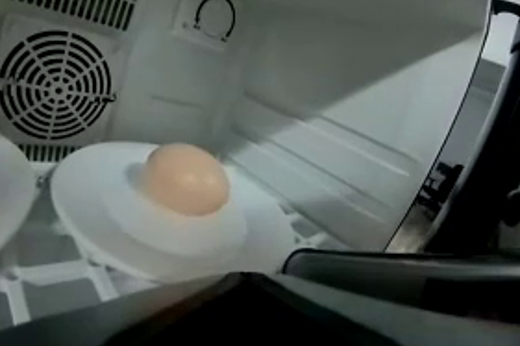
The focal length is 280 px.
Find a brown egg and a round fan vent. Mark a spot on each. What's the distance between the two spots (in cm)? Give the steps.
Brown egg: pixel (185, 178), depth: about 15.9 cm
Round fan vent: pixel (54, 76), depth: about 16.6 cm
Difference in the image plane: about 11.6 cm
Depth difference = 16.6 - 15.9 = 0.7 cm
Straight-line distance = sqrt(difference in the image plane^2 + depth difference^2) = sqrt(11.6^2 + 0.7^2) = 11.6 cm
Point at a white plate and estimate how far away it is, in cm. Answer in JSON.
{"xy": [108, 232], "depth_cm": 12.8}
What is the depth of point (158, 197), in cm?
16.0
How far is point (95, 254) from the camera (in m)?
0.112
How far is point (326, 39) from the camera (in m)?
0.228
